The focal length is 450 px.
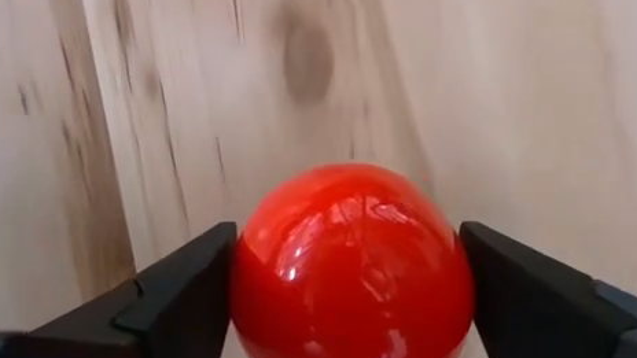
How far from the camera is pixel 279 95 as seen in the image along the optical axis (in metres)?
0.143

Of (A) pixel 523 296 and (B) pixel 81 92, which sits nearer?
(A) pixel 523 296

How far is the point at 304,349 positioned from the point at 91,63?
0.107 m

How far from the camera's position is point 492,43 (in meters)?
0.158

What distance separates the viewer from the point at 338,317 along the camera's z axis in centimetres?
8.2

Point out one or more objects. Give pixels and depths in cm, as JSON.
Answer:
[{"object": "glossy red ball", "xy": [354, 283], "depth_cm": 8.2}]

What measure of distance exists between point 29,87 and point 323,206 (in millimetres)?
102

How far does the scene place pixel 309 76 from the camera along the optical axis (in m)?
0.145

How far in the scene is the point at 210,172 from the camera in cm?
13.8

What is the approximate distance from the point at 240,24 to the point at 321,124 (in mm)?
42

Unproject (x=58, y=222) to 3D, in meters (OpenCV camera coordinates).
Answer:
(-0.076, 0.013, 0.130)

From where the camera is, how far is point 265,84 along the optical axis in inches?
5.61

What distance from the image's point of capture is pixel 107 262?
13.2cm

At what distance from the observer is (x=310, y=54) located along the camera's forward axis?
0.478ft

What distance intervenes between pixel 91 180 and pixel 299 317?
3.33 inches

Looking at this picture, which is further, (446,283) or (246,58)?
(246,58)

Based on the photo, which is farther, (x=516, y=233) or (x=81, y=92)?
(x=516, y=233)

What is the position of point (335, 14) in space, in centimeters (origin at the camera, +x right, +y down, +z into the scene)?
(0.6, -5.5, 14.8)
